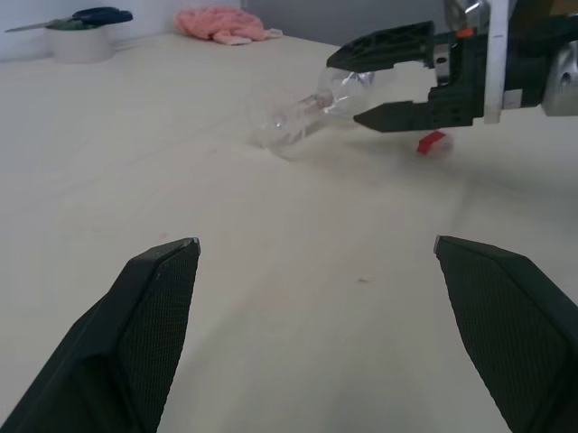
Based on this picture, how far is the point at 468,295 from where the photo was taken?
0.086 m

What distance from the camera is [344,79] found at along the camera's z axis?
12.07 inches

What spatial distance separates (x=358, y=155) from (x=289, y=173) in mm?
75

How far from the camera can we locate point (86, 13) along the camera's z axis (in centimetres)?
56.2

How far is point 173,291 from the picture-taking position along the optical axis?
82 millimetres

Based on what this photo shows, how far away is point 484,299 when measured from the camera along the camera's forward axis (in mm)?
78

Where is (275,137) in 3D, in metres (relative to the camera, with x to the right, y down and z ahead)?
(-0.013, -0.079, 0.346)

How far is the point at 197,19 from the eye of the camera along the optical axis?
2.218ft

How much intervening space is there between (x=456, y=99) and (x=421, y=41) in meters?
0.046

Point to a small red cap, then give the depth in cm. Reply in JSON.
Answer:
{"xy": [433, 142], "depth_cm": 35.1}

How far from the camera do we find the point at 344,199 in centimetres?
28.5

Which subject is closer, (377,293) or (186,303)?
(186,303)

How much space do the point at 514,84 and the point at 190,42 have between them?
0.632 m

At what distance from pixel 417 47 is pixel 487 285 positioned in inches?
8.52

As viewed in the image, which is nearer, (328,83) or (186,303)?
(186,303)

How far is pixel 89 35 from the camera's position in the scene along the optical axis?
0.526 metres

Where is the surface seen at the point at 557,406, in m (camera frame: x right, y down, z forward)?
(0.046, 0.032, 0.060)

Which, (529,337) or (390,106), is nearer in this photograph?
(529,337)
